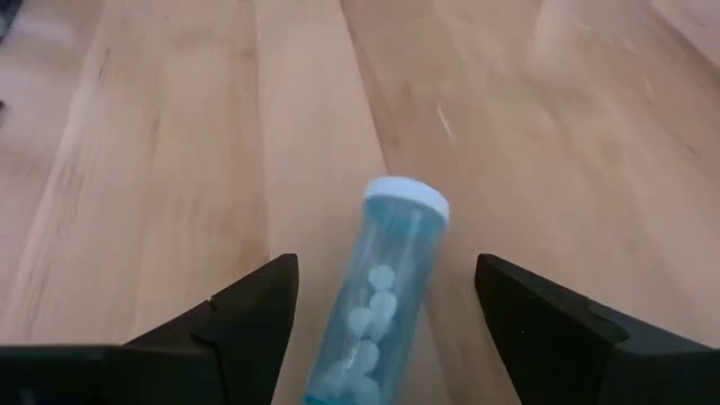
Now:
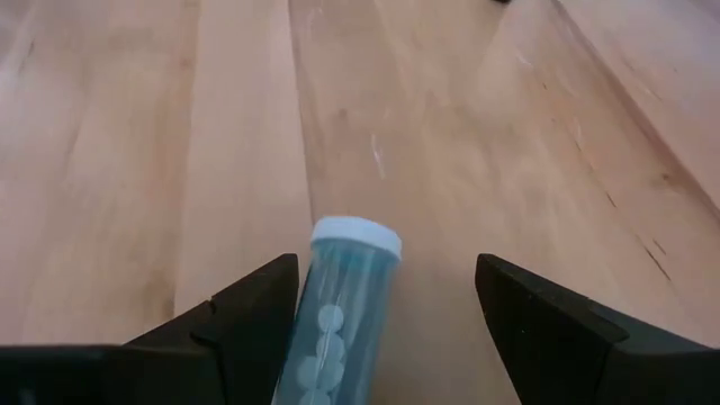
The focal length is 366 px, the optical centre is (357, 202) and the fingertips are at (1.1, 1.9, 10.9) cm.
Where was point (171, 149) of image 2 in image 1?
[246, 134]
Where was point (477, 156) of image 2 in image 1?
[545, 119]
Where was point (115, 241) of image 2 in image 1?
[204, 225]
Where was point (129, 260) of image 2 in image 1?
[220, 242]
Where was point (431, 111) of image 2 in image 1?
[492, 78]
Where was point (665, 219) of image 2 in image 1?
out of view
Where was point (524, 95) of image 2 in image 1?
[585, 56]
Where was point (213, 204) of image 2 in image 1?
[293, 182]
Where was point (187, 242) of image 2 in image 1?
[273, 220]
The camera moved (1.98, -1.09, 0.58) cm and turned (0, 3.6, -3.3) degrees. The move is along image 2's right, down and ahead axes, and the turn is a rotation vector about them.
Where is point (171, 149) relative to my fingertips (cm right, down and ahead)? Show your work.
Same point in image 1: (246, 134)
Lens distortion: small
Without the rotation = (246, 134) rotated by (0, -3.6, 3.3) degrees = (225, 125)
Disparity in x = 225 - 171 = 54 px
Pixels from centre = 225 - 357 = -132 px
Depth = (focal length * move right - pixels from centre * move ahead) / disparity = (366 * 1.98 - (-132) * 0.58) / 54 = (724.68 - (-76.56)) / 54 = 801.24 / 54 = 14.8 cm
Right of the camera = (x - centre x) * depth / focal length = (171 - 357) * 14.8 / 366 = -7.5 cm
Down from the camera = (y - centre y) * depth / focal length = (149 - 202) * 14.8 / 366 = -2.1 cm
Offset = (right, down, depth) - fingertips = (-7.5, -2.1, 14.8) - (1.1, 1.9, 10.9) = (-8.6, -4.0, 3.9) cm
Between the fingers? no
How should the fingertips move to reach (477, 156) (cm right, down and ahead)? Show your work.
Same point in image 1: (545, 119)
Lens distortion: small
Without the rotation = (545, 119) rotated by (0, -3.6, 3.3) degrees = (521, 131)
Disparity in x = 521 - 477 = 44 px
Pixels from centre = 521 - 357 = 164 px
Depth = (focal length * move right - pixels from centre * move ahead) / disparity = (366 * 1.98 - 164 * 0.58) / 44 = (724.68 - 95.12) / 44 = 629.56 / 44 = 14.3 cm
Right of the camera = (x - centre x) * depth / focal length = (477 - 357) * 14.3 / 366 = 4.7 cm
Down from the camera = (y - centre y) * depth / focal length = (156 - 202) * 14.3 / 366 = -1.8 cm
Offset = (right, down, depth) - fingertips = (4.7, -1.8, 14.3) - (1.1, 1.9, 10.9) = (3.6, -3.7, 3.4) cm
Between the fingers? no
